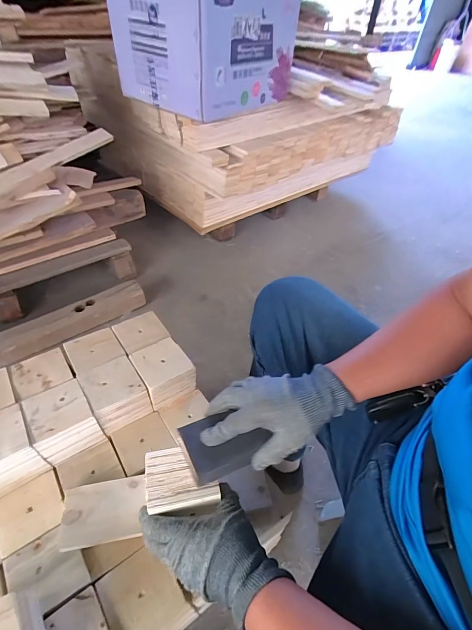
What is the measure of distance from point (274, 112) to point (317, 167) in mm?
425

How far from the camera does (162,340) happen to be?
0.60 meters

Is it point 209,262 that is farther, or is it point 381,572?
point 209,262

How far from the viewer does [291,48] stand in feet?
4.12

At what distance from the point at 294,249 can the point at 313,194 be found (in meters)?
0.53

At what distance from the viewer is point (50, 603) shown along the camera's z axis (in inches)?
13.52

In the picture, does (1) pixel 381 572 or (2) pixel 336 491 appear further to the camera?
(2) pixel 336 491

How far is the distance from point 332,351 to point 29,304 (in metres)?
1.16

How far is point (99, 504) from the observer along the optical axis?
425 millimetres

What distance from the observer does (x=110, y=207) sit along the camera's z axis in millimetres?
1265

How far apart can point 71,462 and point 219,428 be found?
304 millimetres

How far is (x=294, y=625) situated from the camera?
0.779 feet

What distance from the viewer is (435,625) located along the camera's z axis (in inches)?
8.74

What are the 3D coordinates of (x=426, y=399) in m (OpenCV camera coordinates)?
(0.245, 0.112, 0.395)

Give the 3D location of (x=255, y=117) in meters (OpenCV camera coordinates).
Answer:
(0.068, -0.695, 1.234)

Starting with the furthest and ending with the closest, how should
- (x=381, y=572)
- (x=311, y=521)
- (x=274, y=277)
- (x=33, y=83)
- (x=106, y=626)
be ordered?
1. (x=274, y=277)
2. (x=33, y=83)
3. (x=311, y=521)
4. (x=106, y=626)
5. (x=381, y=572)

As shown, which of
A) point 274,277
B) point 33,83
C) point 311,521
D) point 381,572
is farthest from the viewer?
point 274,277

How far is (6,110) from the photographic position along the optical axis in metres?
0.93

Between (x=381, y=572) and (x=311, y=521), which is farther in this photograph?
(x=311, y=521)

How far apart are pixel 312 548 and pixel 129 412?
53.0 cm

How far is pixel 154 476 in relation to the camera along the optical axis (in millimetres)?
377

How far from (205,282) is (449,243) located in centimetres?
129.1

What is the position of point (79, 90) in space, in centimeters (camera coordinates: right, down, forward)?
(-66.0, -91.9, 143.3)
